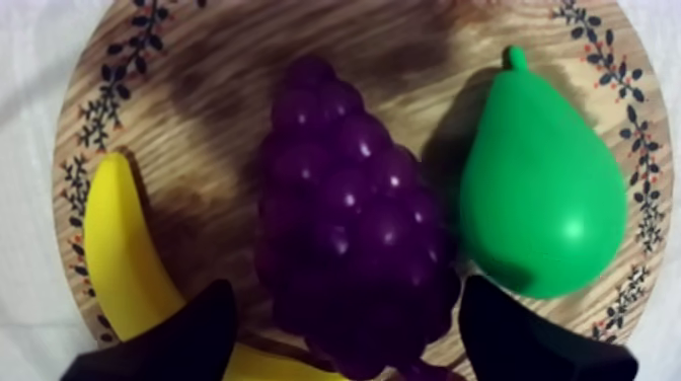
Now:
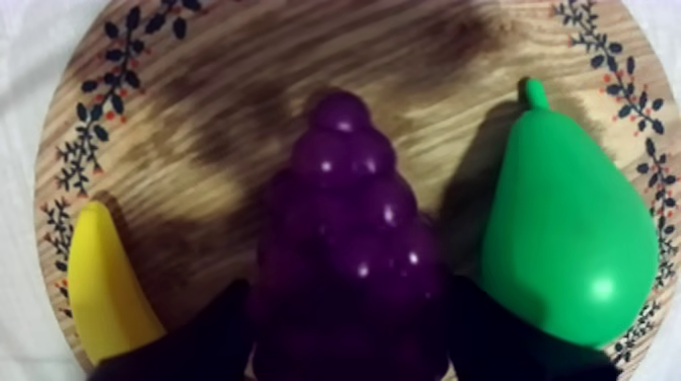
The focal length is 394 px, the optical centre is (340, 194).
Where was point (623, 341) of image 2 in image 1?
[615, 306]
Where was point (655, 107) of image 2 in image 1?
[634, 77]
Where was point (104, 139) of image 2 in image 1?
[126, 97]
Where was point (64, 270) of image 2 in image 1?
[78, 225]
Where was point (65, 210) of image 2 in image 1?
[83, 166]
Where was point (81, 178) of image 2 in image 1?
[101, 135]
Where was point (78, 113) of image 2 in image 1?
[103, 74]
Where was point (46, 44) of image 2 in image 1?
[71, 14]
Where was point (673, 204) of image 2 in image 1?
[657, 170]
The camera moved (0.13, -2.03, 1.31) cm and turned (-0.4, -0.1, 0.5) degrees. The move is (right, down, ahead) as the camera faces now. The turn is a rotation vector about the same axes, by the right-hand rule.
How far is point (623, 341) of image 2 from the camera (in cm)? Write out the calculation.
In image 1: (615, 306)
Lens distortion: too large to triangulate
Depth ≈ 16.2 cm
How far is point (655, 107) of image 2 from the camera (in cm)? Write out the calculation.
In image 1: (634, 77)
Lens distortion: too large to triangulate
Depth ≈ 13.3 cm
